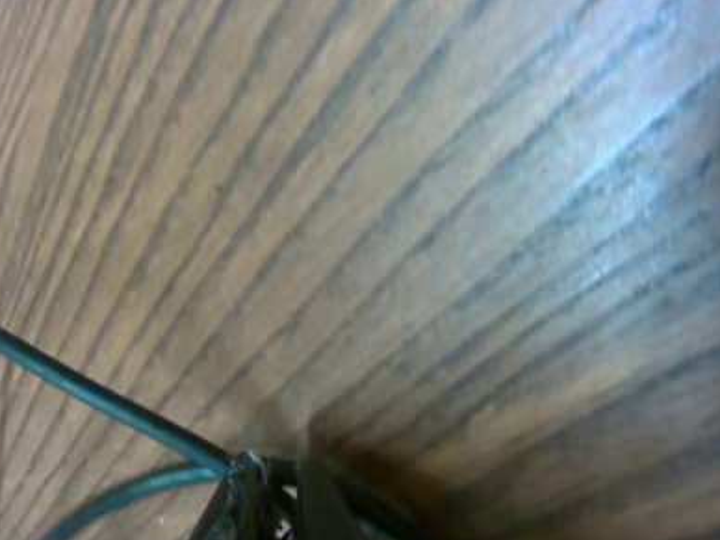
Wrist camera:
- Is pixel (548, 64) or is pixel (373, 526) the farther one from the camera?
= pixel (373, 526)
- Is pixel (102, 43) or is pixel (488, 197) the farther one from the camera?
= pixel (102, 43)
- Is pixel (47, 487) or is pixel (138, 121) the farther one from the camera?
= pixel (47, 487)
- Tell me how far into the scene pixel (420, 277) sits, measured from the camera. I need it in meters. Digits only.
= 0.09
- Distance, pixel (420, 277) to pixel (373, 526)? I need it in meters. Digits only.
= 0.04
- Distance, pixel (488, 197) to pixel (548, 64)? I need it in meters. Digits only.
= 0.02
